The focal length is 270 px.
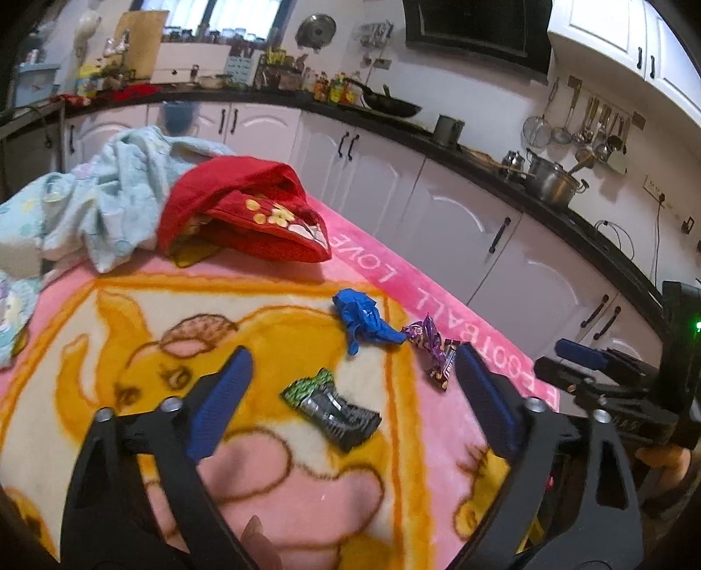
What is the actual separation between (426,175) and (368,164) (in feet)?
0.956

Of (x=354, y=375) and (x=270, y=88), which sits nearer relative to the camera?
(x=354, y=375)

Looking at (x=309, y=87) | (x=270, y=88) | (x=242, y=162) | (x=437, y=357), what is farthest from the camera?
(x=309, y=87)

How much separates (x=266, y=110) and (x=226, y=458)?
1453 mm

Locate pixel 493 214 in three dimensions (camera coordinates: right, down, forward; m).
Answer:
(0.447, -0.201, 0.744)

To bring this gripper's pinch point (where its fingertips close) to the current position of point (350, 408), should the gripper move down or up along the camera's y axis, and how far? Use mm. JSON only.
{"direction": "down", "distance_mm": 74}

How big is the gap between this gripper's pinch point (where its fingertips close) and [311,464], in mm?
122

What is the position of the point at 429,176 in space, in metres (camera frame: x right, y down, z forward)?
(0.280, -0.364, 0.879)

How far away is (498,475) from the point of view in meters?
0.190

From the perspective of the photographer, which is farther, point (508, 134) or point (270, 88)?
point (270, 88)

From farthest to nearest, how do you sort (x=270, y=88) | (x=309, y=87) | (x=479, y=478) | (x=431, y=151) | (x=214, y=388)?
(x=309, y=87), (x=270, y=88), (x=431, y=151), (x=479, y=478), (x=214, y=388)

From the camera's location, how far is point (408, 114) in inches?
46.34

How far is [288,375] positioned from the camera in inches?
9.20

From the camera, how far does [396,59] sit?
52.83 inches

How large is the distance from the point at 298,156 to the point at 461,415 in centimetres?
148.0

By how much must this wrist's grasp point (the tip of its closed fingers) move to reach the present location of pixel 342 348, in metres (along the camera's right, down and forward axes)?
(-0.008, 0.039, 0.149)

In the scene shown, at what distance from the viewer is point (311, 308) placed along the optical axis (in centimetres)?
31.2

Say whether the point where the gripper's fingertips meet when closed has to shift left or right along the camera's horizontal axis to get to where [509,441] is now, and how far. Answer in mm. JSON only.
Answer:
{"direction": "right", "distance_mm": 48}

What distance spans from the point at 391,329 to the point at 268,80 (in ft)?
6.059

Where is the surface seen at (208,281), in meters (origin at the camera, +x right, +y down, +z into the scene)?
(-0.168, 0.003, 0.290)

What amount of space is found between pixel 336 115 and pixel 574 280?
1.188 metres

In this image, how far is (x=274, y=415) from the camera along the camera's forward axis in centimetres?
19.8

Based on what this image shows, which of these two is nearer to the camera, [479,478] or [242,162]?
[479,478]

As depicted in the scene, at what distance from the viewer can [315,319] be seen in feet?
0.985

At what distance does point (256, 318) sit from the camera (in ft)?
0.896

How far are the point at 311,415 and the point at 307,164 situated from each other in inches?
54.25

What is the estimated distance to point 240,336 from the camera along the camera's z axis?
249mm
